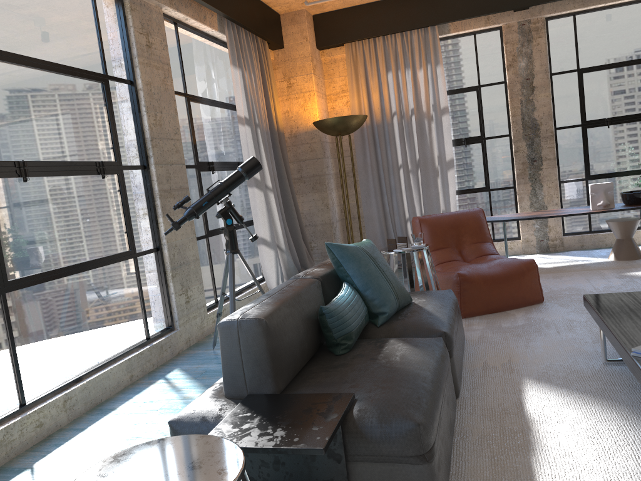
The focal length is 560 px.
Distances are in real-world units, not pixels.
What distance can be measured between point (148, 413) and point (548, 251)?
5147mm

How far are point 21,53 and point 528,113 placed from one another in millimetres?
5311

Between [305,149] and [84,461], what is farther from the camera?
[305,149]

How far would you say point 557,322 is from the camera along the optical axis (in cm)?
379

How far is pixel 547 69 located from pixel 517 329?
3.85 m

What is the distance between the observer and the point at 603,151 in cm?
639

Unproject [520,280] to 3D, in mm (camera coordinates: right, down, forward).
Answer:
(1539, 306, 4272)

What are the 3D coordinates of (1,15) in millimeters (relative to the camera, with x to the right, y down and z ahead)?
(-1733, -1223, 3017)

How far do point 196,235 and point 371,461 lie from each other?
3.34 meters

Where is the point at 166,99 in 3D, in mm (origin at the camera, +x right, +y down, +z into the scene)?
(-1226, -1116, 4410)

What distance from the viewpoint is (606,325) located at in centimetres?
264

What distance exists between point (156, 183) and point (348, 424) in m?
2.88

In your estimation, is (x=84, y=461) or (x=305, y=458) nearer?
(x=305, y=458)

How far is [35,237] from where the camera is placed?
311 cm

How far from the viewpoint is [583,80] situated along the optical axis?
635 cm

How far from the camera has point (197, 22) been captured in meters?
4.93

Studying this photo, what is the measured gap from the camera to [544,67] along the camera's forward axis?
6.36 meters

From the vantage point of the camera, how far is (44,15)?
332 cm

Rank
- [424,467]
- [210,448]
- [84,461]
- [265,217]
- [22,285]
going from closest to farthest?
1. [210,448]
2. [424,467]
3. [84,461]
4. [22,285]
5. [265,217]

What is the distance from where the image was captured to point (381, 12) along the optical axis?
6595 millimetres

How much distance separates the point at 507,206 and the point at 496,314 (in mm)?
2893

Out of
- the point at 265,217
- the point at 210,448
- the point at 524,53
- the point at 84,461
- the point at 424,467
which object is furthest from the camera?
the point at 524,53
